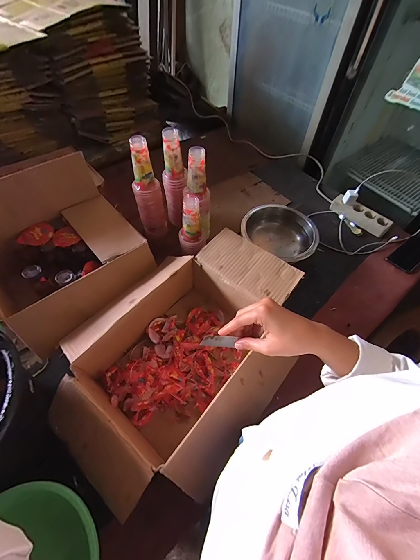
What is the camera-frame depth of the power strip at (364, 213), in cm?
86.2
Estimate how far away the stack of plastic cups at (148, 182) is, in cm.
68.7
